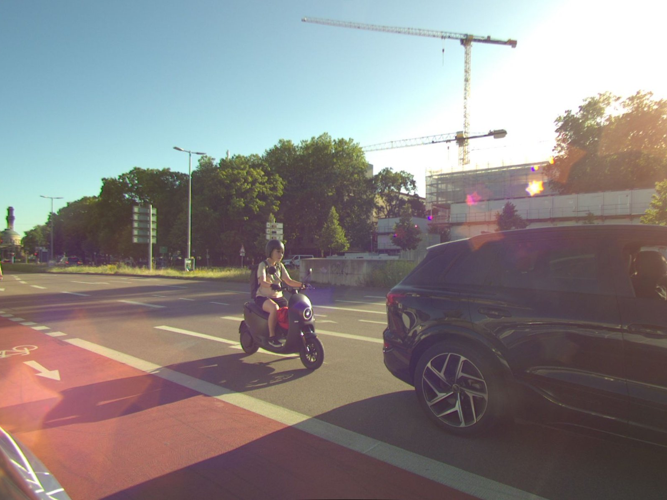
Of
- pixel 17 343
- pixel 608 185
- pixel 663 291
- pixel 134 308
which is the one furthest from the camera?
pixel 608 185

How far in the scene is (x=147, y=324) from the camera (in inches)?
370

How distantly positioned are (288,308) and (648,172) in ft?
201

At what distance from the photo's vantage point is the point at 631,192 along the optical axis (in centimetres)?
4073

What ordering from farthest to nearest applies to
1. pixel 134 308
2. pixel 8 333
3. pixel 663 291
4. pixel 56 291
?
pixel 56 291, pixel 134 308, pixel 8 333, pixel 663 291

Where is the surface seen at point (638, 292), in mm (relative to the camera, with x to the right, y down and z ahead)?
(1962, 266, 2602)

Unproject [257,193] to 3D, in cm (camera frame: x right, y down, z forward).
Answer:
(-1144, -824, 6279)

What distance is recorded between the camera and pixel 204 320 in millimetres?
9737

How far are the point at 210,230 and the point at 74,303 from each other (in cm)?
4834

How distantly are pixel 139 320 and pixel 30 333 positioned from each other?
202 centimetres

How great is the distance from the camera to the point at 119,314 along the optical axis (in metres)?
11.1

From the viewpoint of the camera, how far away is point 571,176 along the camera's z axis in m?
59.0

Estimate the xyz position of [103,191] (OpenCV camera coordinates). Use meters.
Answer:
(-43.76, -10.88, 81.06)

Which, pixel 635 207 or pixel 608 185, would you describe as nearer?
pixel 635 207

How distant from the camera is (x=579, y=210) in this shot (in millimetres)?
43752

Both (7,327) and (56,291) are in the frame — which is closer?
(7,327)

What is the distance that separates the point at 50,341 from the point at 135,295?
929 cm

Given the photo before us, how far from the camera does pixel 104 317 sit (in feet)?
34.6

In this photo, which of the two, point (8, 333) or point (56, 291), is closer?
point (8, 333)

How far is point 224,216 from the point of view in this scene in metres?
65.7

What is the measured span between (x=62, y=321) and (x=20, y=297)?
28.7 feet

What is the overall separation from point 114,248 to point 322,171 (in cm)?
4112

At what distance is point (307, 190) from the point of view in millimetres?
80099
